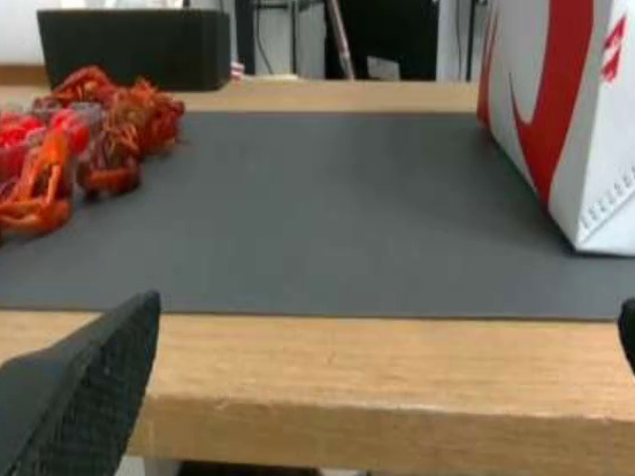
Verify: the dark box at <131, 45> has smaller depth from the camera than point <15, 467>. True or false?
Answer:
false
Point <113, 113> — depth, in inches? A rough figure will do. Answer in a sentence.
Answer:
Point <113, 113> appears at a camera distance of 19 in.
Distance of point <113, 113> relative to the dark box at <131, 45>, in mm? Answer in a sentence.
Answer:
The distance from the dark box at <131, 45> to point <113, 113> is 291 mm.
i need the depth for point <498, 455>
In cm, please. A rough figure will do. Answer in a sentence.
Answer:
The camera is separated from point <498, 455> by 19 cm.
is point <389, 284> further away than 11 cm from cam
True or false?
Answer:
true
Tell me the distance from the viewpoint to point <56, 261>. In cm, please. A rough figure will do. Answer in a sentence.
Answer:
The distance between the lens and point <56, 261> is 30 cm.
